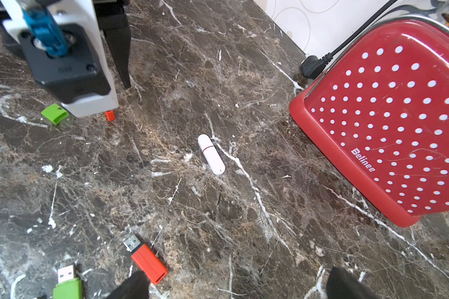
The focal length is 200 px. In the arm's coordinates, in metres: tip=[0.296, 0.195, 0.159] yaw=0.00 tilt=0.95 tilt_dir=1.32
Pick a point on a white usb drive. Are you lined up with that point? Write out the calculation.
White usb drive: pixel (212, 158)
Where the gripper would land if lowered straight down: (197, 272)
Offset right in the image ≈ 0.004 m
Offset up in the image ≈ 0.131 m
Image right, in the arm's axes = (cos(yaw), sin(yaw)) = (cos(0.00), sin(0.00)) = (1.000, 0.000)
Image up, in the arm's axes = (-sin(yaw), cos(yaw)) = (0.000, 1.000)
Move = offset right × image right + offset up × image up = 0.004 × (1.000, 0.000) + 0.131 × (0.000, 1.000) = (0.004, 0.131) m
Target = tip + move = (0.296, 0.195) + (0.004, 0.131) = (0.300, 0.326) m
Length of the move = √(0.004² + 0.131²) = 0.131 m
Lined up (within 0.02 m)? 0.131 ≥ 0.02, so no
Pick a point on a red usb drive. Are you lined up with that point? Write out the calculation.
Red usb drive: pixel (148, 264)
Where the gripper would land if lowered straight down: (197, 272)
Offset right in the image ≈ -0.053 m
Offset up in the image ≈ 0.007 m
Image right, in the arm's axes = (cos(yaw), sin(yaw)) = (cos(0.00), sin(0.00)) = (1.000, 0.000)
Image up, in the arm's axes = (-sin(yaw), cos(yaw)) = (0.000, 1.000)
Move = offset right × image right + offset up × image up = -0.053 × (1.000, 0.000) + 0.007 × (0.000, 1.000) = (-0.053, 0.007) m
Target = tip + move = (0.296, 0.195) + (-0.053, 0.007) = (0.243, 0.202) m
Length of the move = √((-0.053)² + 0.007²) = 0.053 m
Lined up (within 0.02 m)? 0.053 ≥ 0.02, so no
